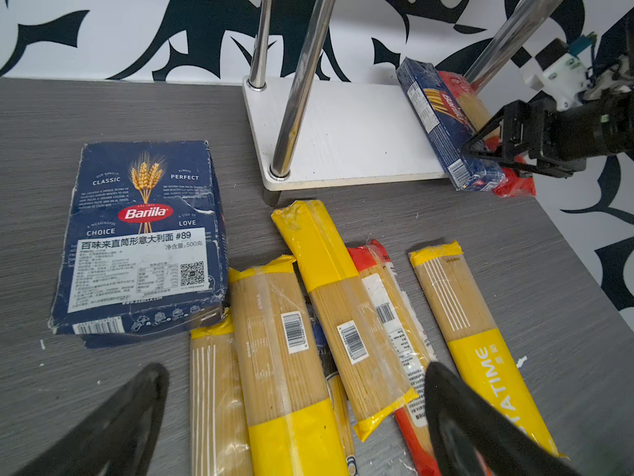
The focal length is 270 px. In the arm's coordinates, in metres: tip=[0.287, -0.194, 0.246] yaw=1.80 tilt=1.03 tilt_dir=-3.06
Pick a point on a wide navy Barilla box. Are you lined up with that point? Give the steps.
Wide navy Barilla box: pixel (143, 280)
Spot straight below the gripper: (241, 394)
Offset right in the image ~ -0.101 m
Offset up in the image ~ 0.085 m
Image right, in the arm's axes = (cos(yaw), sin(yaw)) = (cos(1.80), sin(1.80)) = (-0.227, 0.974)
Image up, in the arm's axes = (-sin(yaw), cos(yaw)) = (-0.974, -0.227)
Move = offset right * image right + offset up * image up = -0.101 * (-0.227, 0.974) + 0.085 * (-0.974, -0.227) = (-0.060, -0.118) m
New position = tip + move = (0.287, -0.194) + (-0.060, -0.118) = (0.227, -0.312) m
Distance to move = sqrt((-0.060)**2 + (-0.118)**2) = 0.132 m
Lined up (within 0.02 m)? 0.132 >= 0.02, so no
